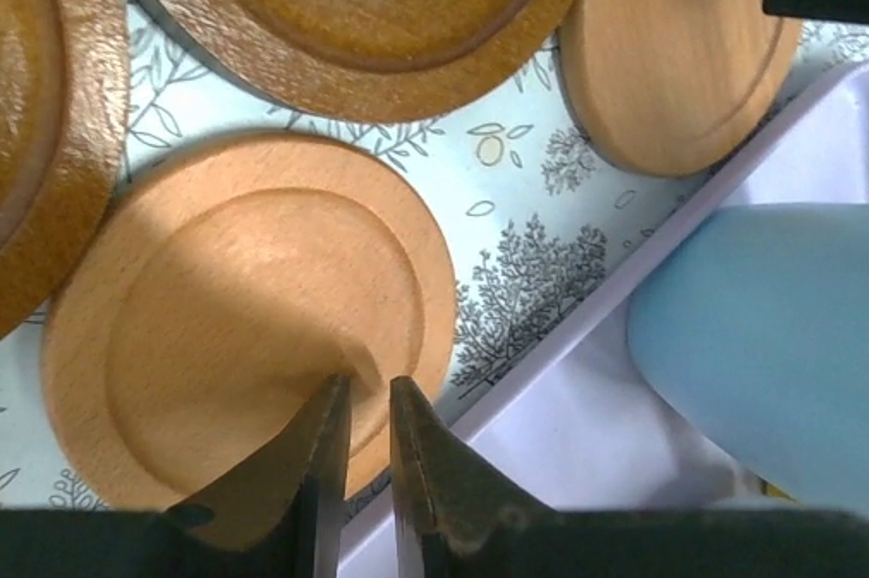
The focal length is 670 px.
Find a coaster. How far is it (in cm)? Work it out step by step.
Position in the image: (272, 264)
Endpoints: (46, 333), (454, 303)
Span in the image = sqrt((454 - 46)^2 + (333 - 303)^2) = 409 px
Real span ≈ 8.7 cm
Distance from the camera = focal length * real span / span in the image = 670 * 8.7 / 409 = 14.3 cm
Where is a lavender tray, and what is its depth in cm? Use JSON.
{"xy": [574, 427], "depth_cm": 20.4}
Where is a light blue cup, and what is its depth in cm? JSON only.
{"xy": [780, 330], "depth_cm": 15.2}
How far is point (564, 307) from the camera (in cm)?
18.9
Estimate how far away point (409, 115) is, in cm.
13.1
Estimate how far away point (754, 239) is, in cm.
16.9
